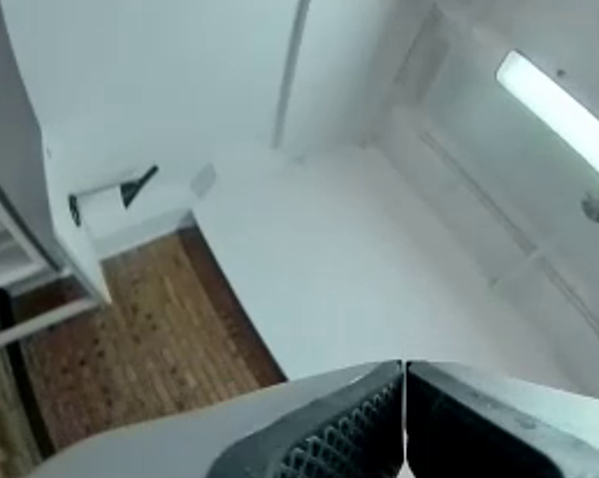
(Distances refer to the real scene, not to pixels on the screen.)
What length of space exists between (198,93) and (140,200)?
0.793 metres

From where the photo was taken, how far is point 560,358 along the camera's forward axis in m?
1.953

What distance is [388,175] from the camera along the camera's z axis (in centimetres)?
265.9

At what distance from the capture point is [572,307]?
1.765m

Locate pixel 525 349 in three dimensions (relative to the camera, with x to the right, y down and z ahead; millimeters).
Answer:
(1474, 803, 2014)

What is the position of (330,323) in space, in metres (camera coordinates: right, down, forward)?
(0.167, 0.485, 2.003)

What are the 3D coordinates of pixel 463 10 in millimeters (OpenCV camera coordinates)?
(999, -1497, 1803)

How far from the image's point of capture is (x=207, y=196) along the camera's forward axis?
7.407 feet

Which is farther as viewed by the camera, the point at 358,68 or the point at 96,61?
the point at 358,68

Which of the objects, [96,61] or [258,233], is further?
[258,233]

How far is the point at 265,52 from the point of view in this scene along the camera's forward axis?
1.717 meters

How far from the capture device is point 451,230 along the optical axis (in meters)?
2.438

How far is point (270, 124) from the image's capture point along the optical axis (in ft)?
7.280

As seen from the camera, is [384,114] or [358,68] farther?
[384,114]

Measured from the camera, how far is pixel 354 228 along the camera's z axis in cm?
235.6

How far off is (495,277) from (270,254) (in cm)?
155.5

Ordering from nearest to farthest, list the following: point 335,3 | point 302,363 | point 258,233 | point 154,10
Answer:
point 154,10 → point 335,3 → point 302,363 → point 258,233

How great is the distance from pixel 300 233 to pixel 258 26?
1.243 meters

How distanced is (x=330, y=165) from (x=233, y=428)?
8.580 ft

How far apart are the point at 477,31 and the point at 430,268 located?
63.08 inches

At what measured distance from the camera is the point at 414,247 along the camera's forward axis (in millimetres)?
2337

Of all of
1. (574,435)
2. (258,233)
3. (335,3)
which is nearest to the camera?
(574,435)

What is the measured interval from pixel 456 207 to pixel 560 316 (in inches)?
41.50
